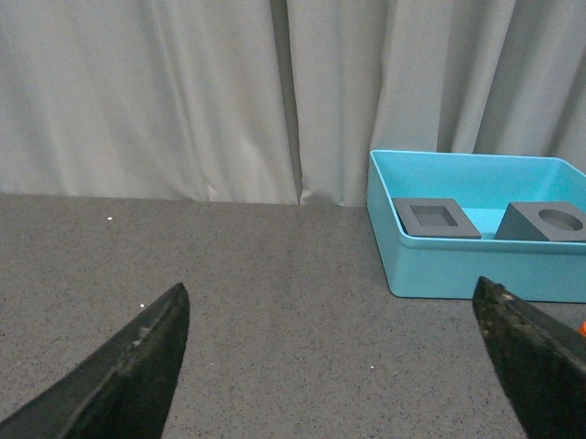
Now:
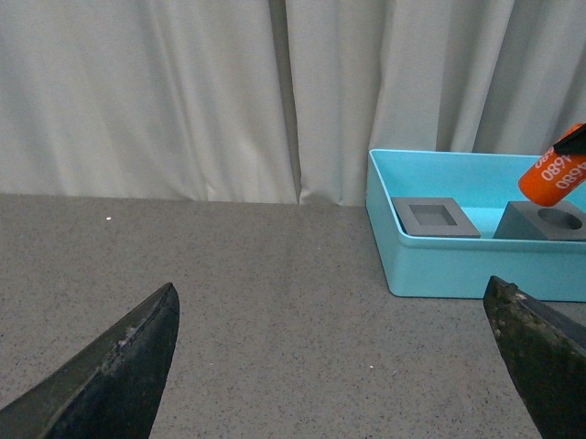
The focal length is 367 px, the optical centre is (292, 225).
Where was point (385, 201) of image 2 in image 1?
[385, 202]
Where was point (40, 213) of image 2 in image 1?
[42, 213]
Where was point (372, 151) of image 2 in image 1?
[373, 152]
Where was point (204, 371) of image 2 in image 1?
[205, 371]
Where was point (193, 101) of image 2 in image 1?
[195, 101]
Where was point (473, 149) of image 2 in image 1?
[474, 151]
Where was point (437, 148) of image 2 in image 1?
[438, 149]
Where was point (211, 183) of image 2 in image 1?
[212, 183]
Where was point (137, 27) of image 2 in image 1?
[139, 28]
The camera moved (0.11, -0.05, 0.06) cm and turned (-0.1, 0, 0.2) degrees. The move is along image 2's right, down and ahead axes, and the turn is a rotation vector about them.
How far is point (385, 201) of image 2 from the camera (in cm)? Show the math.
In image 1: (385, 202)
Lens distortion: small
With the camera's turn undone = (385, 202) rotated by (0.1, 0, -0.2) degrees = (385, 201)
Disparity in x = 385 - 385 = 0 px, too small to triangulate
Depth: about 48.7 cm
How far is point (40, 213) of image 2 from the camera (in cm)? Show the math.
In image 1: (42, 213)
Lens distortion: small
With the camera's turn undone = (42, 213) rotated by (0.1, 0, -0.2) degrees = (42, 213)
Disparity in x = 42 - 40 = 2 px, too small to triangulate
Depth: about 60.9 cm
